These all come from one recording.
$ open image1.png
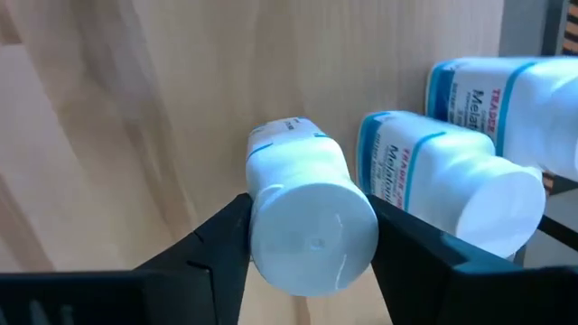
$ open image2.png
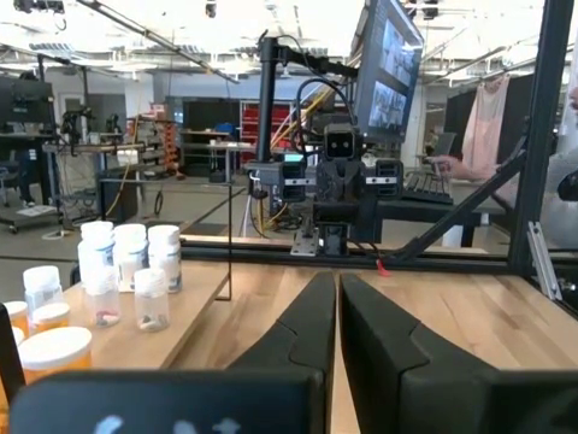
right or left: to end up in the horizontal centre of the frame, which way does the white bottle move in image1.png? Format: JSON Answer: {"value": "left"}
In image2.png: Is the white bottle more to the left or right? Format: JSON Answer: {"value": "left"}
